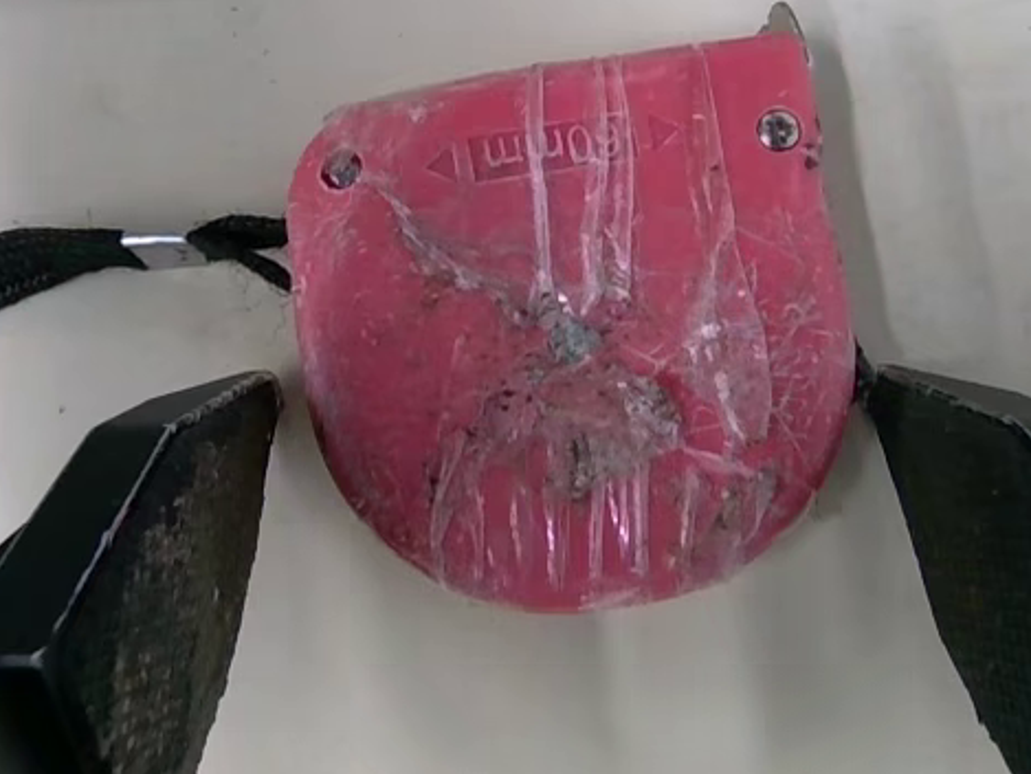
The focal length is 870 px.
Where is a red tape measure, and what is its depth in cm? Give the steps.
Pixel: (570, 381)
Endpoints: (309, 398), (842, 272)
Span in pixels = √((842 − 309)² + (398 − 272)²) = 548 px
Real span ≈ 5.7 cm
Distance = focal length × real span / span in pixels = 870 × 5.7 / 548 = 9.0 cm
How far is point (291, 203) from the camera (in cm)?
9.4
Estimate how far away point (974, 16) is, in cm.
10.6
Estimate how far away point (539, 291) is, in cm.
8.7
